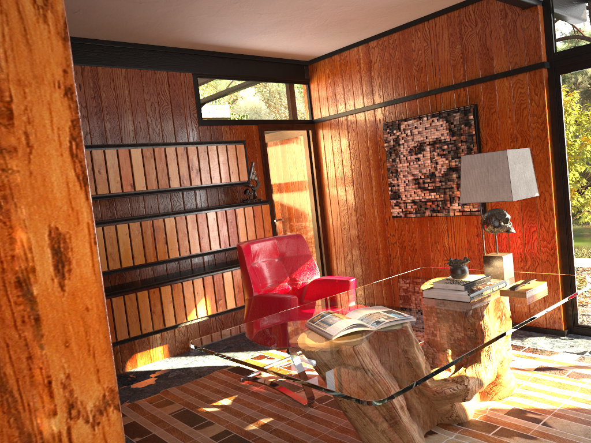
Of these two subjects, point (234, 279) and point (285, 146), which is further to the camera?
point (285, 146)

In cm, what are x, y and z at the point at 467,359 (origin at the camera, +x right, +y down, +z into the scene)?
(93, 75, 277)

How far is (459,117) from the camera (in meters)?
4.07

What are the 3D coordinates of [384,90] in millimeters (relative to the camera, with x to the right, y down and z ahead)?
(811, -1190, 4657)

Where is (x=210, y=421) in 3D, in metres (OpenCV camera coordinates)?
(-0.49, 1.16, 2.96)

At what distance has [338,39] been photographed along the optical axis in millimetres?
4648

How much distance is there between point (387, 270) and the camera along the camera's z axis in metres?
4.90

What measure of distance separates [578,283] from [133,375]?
3.09m

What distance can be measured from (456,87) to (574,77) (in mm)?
859

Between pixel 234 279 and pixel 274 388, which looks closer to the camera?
pixel 274 388

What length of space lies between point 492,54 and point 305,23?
1463 millimetres

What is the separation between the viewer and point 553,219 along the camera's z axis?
12.1ft

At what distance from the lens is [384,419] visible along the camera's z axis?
7.23ft

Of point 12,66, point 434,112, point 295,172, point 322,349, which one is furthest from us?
point 295,172

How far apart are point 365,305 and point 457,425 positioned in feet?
2.46

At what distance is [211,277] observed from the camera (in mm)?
4177

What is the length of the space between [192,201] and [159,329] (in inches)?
45.1

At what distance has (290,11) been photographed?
12.4 feet

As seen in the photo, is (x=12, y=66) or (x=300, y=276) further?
(x=300, y=276)

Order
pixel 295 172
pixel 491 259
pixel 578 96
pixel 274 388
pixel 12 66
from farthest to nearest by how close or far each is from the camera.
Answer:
pixel 295 172, pixel 578 96, pixel 274 388, pixel 491 259, pixel 12 66

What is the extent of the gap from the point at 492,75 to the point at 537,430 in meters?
2.55

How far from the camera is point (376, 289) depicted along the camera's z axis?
304cm

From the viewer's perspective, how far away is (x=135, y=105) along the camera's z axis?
13.5 ft
